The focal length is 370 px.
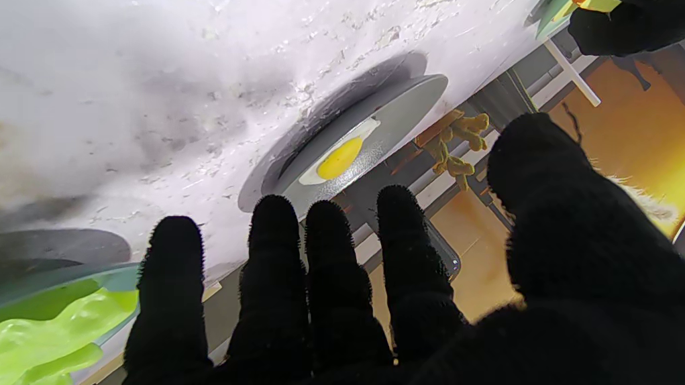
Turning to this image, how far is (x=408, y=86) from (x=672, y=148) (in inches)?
34.62

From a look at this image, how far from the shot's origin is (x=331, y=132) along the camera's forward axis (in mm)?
219

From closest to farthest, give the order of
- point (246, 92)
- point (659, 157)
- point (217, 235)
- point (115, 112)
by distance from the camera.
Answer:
point (115, 112) < point (246, 92) < point (217, 235) < point (659, 157)

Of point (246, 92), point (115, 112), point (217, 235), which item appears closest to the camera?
point (115, 112)

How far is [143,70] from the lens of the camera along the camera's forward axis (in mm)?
96

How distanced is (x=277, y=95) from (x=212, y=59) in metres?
0.049

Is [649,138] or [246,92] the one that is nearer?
[246,92]

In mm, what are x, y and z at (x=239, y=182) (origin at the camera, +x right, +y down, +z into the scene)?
(-62, -6, 219)

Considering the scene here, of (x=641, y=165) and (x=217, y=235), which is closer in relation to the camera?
(x=217, y=235)

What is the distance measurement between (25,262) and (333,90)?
0.153m

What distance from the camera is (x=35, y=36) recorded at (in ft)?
0.229

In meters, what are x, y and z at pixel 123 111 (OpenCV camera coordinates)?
(-0.063, -0.023, 0.104)

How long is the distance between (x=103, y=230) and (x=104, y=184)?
0.124 feet

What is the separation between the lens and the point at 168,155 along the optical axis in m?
0.141

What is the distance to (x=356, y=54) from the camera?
178 millimetres

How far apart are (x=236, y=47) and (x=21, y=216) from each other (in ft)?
0.281

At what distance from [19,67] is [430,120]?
0.509m

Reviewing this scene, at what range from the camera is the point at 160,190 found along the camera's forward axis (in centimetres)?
16.0

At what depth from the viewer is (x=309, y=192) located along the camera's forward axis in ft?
0.985

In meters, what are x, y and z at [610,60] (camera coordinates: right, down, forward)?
(0.596, -0.294, 0.811)

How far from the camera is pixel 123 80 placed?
9.4 cm

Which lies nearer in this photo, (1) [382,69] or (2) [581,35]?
(1) [382,69]

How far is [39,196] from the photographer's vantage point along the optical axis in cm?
11.0
